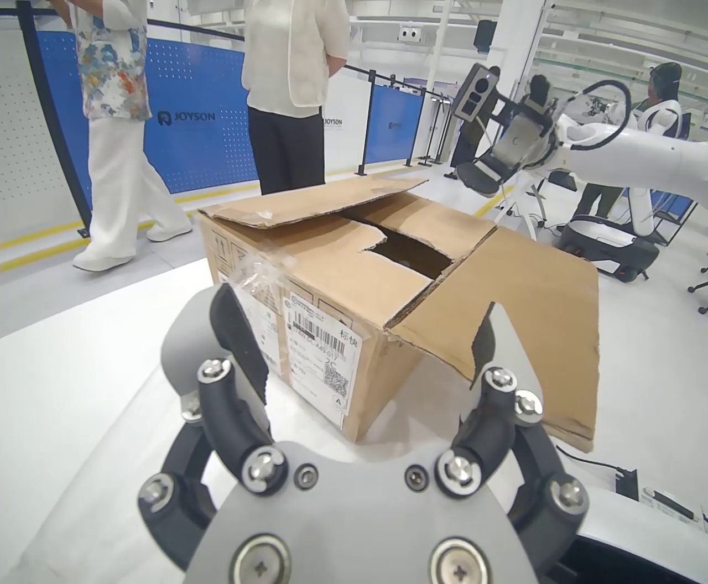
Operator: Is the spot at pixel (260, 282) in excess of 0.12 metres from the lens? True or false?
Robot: true
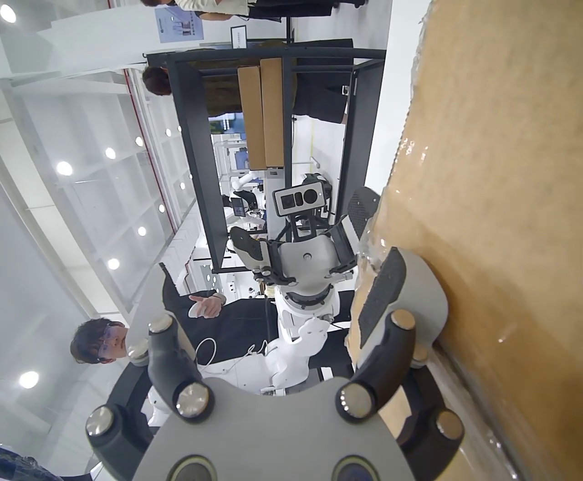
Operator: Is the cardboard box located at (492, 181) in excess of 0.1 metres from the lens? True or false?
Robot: false
